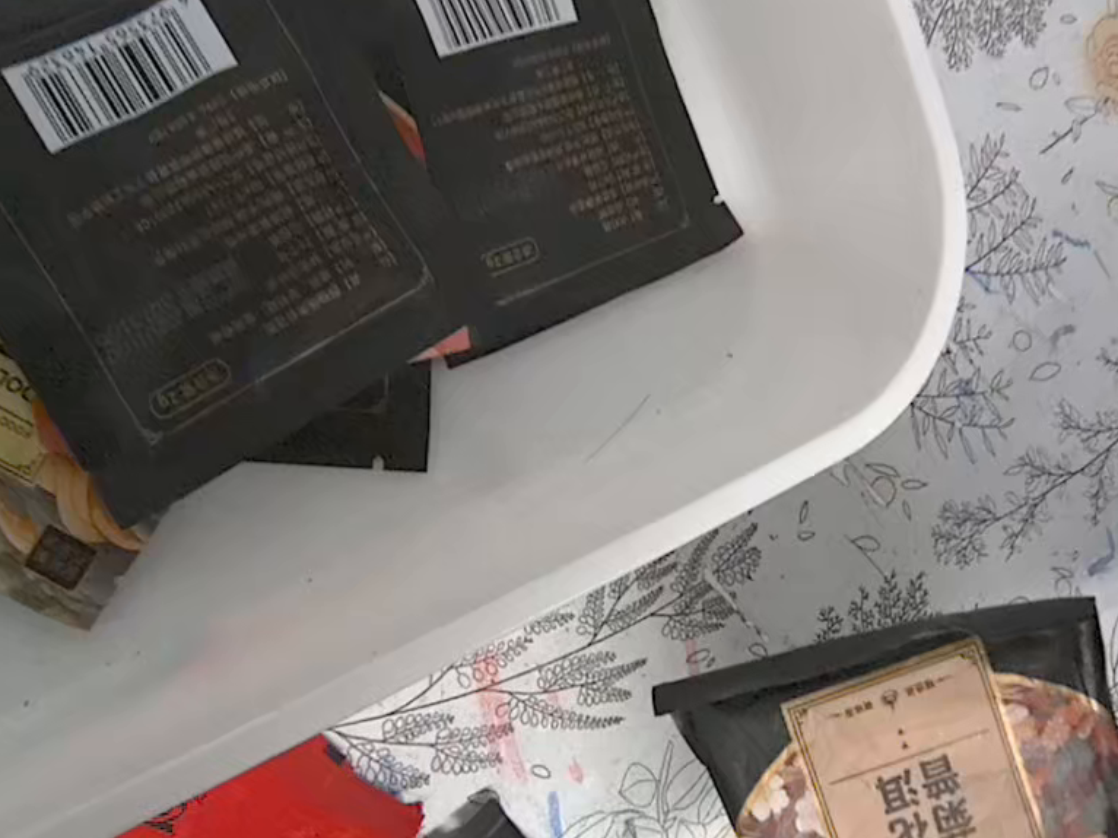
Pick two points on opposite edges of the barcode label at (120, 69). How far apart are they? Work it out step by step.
Real size ~ 3.5 cm
Endpoints: (25, 113), (217, 26)
Size in pixels = sqrt((217 - 25)**2 + (113 - 26)**2) = 211 px
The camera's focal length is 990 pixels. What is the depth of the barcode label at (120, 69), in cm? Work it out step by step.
Depth = focal length * real size / size in pixels = 990 * 3.5 / 211 = 16.4 cm
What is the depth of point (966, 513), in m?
0.269
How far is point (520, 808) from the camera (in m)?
0.219
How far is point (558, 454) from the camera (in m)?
0.223
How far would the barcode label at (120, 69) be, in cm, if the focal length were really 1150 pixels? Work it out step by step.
Depth = focal length * real size / size in pixels = 1150 * 3.5 / 211 = 19.1 cm
